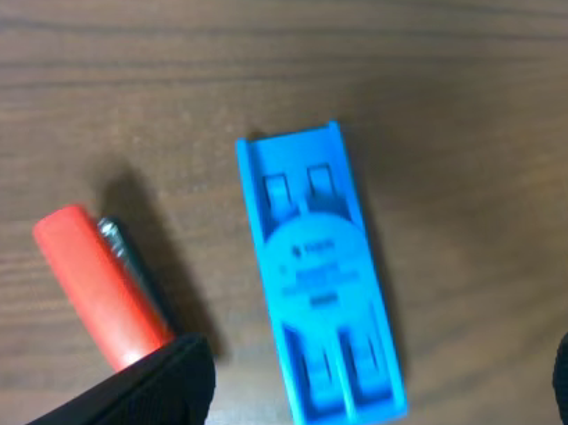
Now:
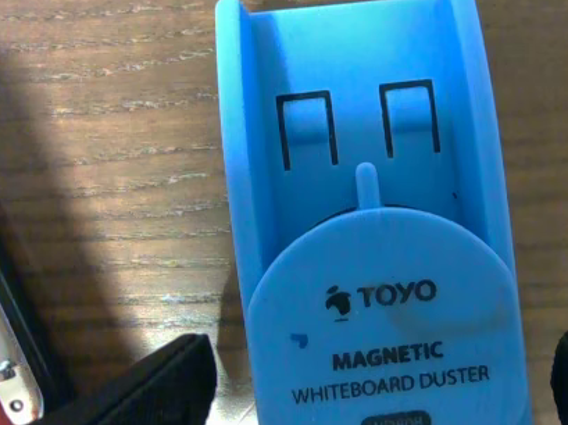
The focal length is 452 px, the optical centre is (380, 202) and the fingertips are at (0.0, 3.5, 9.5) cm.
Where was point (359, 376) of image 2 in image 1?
[307, 281]
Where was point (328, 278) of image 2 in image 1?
[291, 242]
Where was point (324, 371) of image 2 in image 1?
[293, 280]
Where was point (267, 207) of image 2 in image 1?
[263, 222]
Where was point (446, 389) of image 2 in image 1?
[342, 282]
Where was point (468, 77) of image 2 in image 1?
[340, 161]
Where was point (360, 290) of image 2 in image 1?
[304, 246]
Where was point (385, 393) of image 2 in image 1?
[318, 287]
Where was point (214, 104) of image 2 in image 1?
[235, 183]
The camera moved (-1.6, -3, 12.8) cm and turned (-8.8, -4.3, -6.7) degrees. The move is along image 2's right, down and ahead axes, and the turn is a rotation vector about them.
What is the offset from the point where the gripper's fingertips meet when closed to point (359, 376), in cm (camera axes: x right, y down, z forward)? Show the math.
Same point in image 1: (307, 281)
Lens distortion: small
With the camera's turn undone = (307, 281) rotated by (8.8, 4.3, 6.7) degrees = (338, 204)
Parallax in y = 204 - 376 = -172 px
Pixels from centre = 204 - 202 = 2 px
Depth = (focal length * move down - pixels from centre * move ahead) / parallax = (452 * (-3) - 2 * 12.8) / (-172) = (-1356 - 25.6) / (-172) = -1381.6 / (-172) = 8.0 cm
Right of the camera = (x - centre x) * depth / focal length = (359 - 380) * 8.0 / 452 = -0.4 cm
Down from the camera = (y - centre y) * depth / focal length = (376 - 202) * 8.0 / 452 = 3.1 cm
From the fingertips = (right, down, depth) - fingertips = (-0.4, 3.1, 8.0) - (0.0, 3.5, 9.5) = (-0.4, -0.4, -1.5) cm
Between the fingers? yes
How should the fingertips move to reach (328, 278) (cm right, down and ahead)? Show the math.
Same point in image 1: (291, 242)
Lens distortion: small
With the camera's turn undone = (291, 242) rotated by (8.8, 4.3, 6.7) degrees = (326, 164)
Parallax in y = 164 - 278 = -114 px
Pixels from centre = 164 - 202 = -38 px
Depth = (focal length * move down - pixels from centre * move ahead) / parallax = (452 * (-3) - (-38) * 12.8) / (-114) = (-1356 - (-486.4)) / (-114) = -869.6 / (-114) = 7.6 cm
Right of the camera = (x - centre x) * depth / focal length = (328 - 380) * 7.6 / 452 = -0.9 cm
Down from the camera = (y - centre y) * depth / focal length = (278 - 202) * 7.6 / 452 = 1.3 cm
From the fingertips = (right, down, depth) - fingertips = (-0.9, 1.3, 7.6) - (0.0, 3.5, 9.5) = (-0.9, -2.2, -1.9) cm
Between the fingers? no
